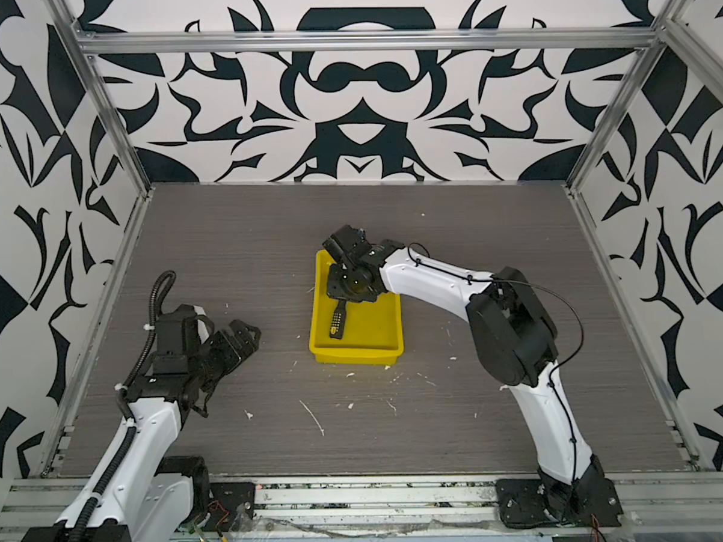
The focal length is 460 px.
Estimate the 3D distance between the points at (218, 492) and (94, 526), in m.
0.379
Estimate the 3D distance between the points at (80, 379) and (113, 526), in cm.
62.3
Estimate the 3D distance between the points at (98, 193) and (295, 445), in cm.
72.1
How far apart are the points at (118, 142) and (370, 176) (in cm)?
65.2
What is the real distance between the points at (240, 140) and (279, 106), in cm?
15.3
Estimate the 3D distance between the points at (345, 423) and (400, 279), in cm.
33.7
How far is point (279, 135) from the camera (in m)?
1.163
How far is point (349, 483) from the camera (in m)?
0.782
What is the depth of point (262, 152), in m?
1.210
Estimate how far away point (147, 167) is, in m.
1.236
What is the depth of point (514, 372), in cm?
56.3
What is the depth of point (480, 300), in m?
0.572
